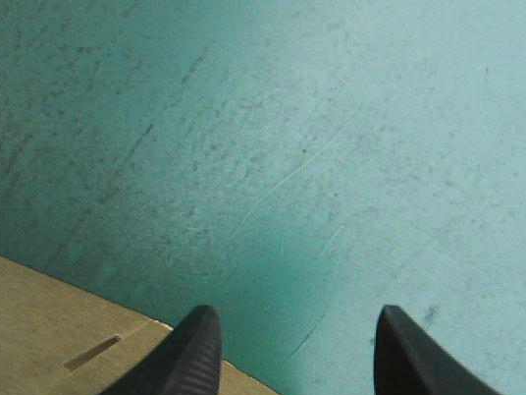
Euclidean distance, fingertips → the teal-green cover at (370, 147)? 18.2 cm.
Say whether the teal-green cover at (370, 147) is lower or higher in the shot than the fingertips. Higher.
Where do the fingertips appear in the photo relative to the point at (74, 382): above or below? Above.
